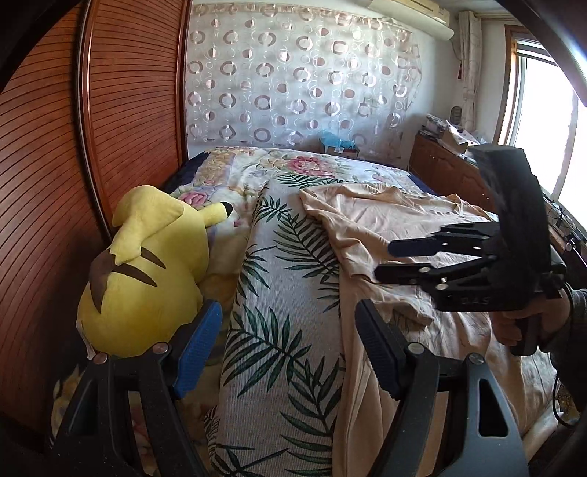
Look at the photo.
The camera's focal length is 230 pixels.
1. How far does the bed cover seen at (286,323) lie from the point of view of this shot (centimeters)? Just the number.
17.7
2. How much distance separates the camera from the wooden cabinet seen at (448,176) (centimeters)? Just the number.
150.2
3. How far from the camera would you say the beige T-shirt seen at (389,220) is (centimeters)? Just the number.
31.2
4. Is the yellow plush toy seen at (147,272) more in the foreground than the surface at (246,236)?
yep
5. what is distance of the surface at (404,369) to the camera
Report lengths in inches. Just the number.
2.6
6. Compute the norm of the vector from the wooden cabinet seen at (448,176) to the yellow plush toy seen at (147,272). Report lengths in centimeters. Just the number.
208.6
